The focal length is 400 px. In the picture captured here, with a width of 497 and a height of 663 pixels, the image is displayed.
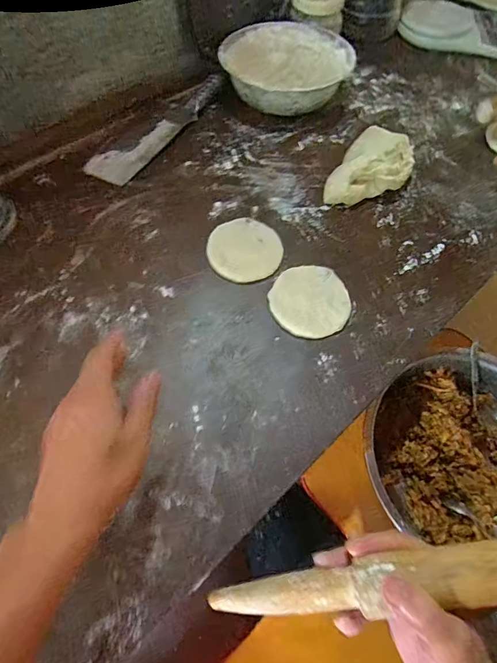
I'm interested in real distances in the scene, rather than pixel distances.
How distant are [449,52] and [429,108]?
0.801 ft

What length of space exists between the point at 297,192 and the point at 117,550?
516mm

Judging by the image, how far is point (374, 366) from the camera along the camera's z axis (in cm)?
47.7

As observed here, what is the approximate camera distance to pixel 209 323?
49.3 centimetres

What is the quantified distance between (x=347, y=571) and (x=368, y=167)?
0.511 metres

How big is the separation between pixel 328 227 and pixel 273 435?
0.314 m

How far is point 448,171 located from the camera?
2.165 ft

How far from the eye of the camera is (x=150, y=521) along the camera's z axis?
381 millimetres

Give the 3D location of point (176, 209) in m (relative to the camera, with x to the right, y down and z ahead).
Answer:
(-0.104, -0.174, 0.576)

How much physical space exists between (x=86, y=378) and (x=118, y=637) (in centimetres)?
22.5

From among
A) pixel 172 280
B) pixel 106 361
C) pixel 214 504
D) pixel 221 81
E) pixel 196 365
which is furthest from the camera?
pixel 221 81

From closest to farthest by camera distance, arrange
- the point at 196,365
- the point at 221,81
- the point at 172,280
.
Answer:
the point at 196,365 < the point at 172,280 < the point at 221,81

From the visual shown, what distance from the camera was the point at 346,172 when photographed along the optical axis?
1.919ft

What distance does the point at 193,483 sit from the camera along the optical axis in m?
0.401

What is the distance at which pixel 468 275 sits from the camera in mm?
557

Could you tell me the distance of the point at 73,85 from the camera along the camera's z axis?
23.67 inches

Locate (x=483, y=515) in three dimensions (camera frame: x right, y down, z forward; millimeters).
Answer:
(319, 251, 546)

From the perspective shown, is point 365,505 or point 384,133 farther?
point 384,133

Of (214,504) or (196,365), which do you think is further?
(196,365)

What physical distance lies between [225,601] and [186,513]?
0.292ft

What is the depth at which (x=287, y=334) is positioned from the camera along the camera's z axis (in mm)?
488

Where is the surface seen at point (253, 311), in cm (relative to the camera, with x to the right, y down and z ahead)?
(0.7, -2.5, 50.1)

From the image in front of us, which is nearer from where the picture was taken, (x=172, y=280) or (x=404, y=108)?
(x=172, y=280)
